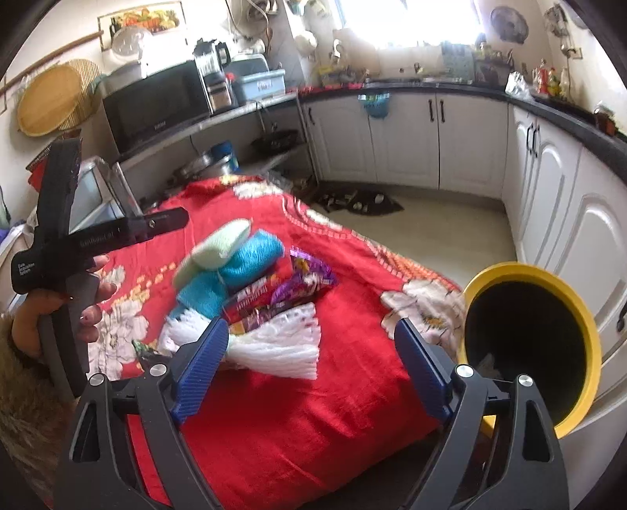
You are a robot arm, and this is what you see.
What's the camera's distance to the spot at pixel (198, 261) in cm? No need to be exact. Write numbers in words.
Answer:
Twenty-seven centimetres
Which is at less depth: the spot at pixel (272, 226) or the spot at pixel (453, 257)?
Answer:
The spot at pixel (272, 226)
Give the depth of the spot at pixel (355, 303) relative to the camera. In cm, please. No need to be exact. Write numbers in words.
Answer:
Twenty-five centimetres
